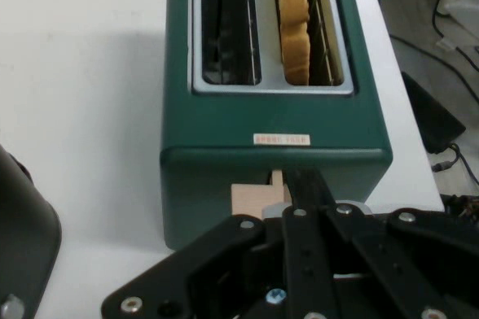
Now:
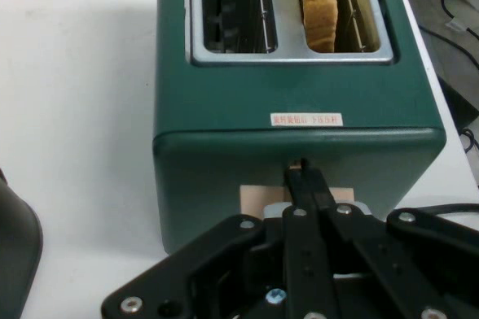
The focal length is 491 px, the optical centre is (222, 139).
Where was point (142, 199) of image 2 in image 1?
[147, 202]
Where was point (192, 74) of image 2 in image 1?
[193, 101]
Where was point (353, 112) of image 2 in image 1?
[319, 134]
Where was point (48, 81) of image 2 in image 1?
[67, 97]
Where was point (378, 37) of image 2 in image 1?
[342, 74]
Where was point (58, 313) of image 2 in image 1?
[74, 297]
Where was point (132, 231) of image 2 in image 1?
[138, 229]
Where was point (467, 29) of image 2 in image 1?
[456, 48]
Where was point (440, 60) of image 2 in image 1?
[429, 77]
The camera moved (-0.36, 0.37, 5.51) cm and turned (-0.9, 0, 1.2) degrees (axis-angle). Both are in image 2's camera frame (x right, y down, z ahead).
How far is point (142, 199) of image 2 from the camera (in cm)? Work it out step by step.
Match in image 1: (147, 202)
Lens distortion: small
Without the rotation = (147, 202) rotated by (0.9, 0, -1.2) degrees = (148, 196)
Shift in x = 148 - 142 = 6 px, too small to triangulate
Depth by eye ≈ 34.9 cm
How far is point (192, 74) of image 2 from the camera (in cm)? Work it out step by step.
Match in image 1: (193, 101)
Lens distortion: small
Without the rotation = (193, 101) rotated by (0.9, 0, -1.2) degrees = (192, 94)
Shift in y = 94 - 74 = 20 px
Pixels from centre = 94 - 139 = -45 px
Depth = (focal length · move down - pixels from centre · move ahead) / shift = (491 · 0.37 - (-45) · 5.51) / 20 = (181.67 - (-247.95)) / 20 = 429.62 / 20 = 21.5 cm
